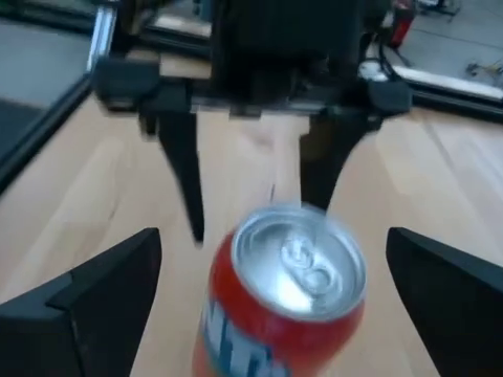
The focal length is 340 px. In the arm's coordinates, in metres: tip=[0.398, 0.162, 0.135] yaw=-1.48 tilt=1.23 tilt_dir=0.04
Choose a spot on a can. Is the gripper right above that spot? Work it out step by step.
Can: pixel (282, 310)
Going straight down, the gripper lands at: (262, 280)
Gap right in the image ~ 0.007 m
Gap up in the image ~ -0.011 m
Image right, in the arm's axes = (cos(yaw), sin(yaw)) = (cos(-1.48), sin(-1.48)) = (0.091, -0.996)
Image up, in the arm's axes = (-sin(yaw), cos(yaw)) = (0.996, 0.091)
Move = gap right * image right + gap up * image up = 0.007 * (0.091, -0.996) + (-0.011) * (0.996, 0.091) = (-0.010, -0.008) m
New position = tip + move = (0.398, 0.162) + (-0.010, -0.008) = (0.388, 0.154) m
Distance to move = sqrt((-0.010)**2 + (-0.008)**2) = 0.013 m
Lined up (within 0.02 m)? 0.013 < 0.02, so yes
